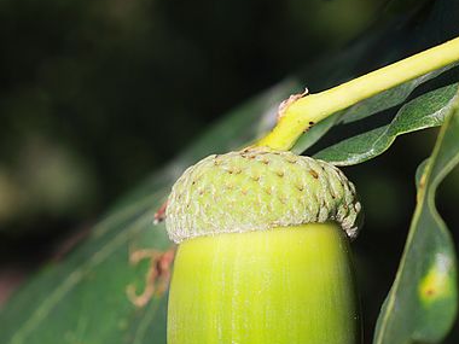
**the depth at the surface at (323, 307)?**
0.151 metres

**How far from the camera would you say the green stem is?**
0.150 metres

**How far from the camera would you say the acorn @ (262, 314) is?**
0.150 metres

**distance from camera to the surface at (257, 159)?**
0.155 metres

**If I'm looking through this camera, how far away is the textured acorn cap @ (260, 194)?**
0.152 metres

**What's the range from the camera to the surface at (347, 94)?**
0.152 metres

